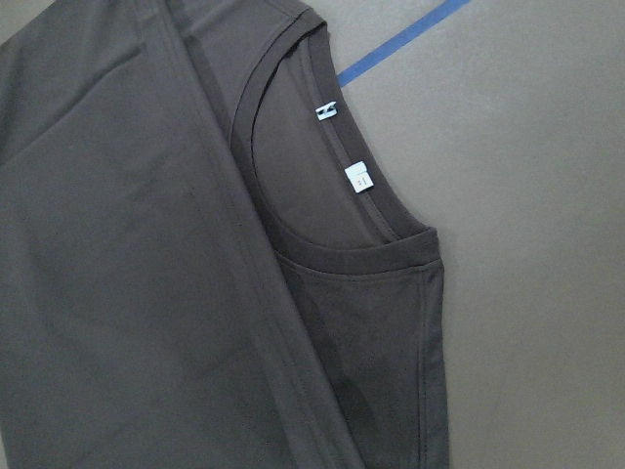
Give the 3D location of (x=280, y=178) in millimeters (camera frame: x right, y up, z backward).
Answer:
(-23, 38, -314)

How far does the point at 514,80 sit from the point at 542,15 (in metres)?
0.04

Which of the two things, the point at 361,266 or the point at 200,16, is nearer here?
the point at 361,266

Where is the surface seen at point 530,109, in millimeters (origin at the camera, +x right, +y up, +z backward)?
(128, 73, -266)

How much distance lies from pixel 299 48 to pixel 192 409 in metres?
0.26

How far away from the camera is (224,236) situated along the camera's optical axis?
322 millimetres

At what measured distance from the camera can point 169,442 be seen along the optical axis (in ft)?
1.02

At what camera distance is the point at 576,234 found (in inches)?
9.77

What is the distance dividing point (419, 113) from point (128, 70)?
24.9 cm

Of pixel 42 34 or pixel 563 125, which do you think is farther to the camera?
pixel 42 34

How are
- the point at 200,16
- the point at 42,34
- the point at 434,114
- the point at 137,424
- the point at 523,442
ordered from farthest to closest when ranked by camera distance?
1. the point at 42,34
2. the point at 200,16
3. the point at 137,424
4. the point at 434,114
5. the point at 523,442

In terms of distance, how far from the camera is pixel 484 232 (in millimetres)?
265

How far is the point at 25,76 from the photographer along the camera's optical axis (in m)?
0.42

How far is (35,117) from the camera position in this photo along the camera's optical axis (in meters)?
0.41

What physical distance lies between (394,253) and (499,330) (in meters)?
0.07

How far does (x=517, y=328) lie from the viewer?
0.823ft

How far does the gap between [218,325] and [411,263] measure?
0.14 meters

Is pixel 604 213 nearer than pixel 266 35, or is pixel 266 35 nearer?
pixel 604 213

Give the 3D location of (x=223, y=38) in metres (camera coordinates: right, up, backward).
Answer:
(-0.070, 0.151, -0.350)

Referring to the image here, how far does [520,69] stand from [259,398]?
262mm

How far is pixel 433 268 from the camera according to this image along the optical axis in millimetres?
269

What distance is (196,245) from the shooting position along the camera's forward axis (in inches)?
12.93

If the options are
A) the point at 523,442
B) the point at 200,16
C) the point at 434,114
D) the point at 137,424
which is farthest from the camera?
the point at 200,16
